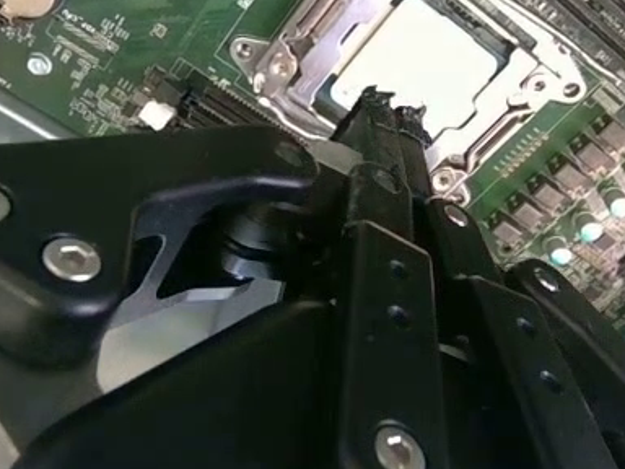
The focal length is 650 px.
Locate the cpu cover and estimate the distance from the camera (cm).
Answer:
[344,8], 19.0 cm

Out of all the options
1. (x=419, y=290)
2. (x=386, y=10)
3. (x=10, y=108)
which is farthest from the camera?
(x=10, y=108)

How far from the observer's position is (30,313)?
0.067 m

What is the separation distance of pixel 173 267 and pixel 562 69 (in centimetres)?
15.5

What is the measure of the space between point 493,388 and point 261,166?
0.157 ft

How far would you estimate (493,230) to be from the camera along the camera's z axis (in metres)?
0.238

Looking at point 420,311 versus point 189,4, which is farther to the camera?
point 189,4

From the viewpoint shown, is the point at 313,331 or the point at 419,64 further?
the point at 419,64

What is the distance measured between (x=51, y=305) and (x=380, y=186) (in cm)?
6.6

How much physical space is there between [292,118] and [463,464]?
0.159 meters

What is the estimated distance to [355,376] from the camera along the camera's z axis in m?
0.071

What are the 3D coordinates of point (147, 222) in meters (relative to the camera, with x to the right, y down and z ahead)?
(-0.022, -0.002, 0.087)

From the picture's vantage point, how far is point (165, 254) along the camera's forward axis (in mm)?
95

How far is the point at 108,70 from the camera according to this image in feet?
0.702

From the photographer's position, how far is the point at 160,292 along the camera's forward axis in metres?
0.101

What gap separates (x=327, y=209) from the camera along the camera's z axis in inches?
4.51

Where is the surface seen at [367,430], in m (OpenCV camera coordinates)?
(0.005, 0.019, 0.065)

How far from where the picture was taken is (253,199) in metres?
0.102
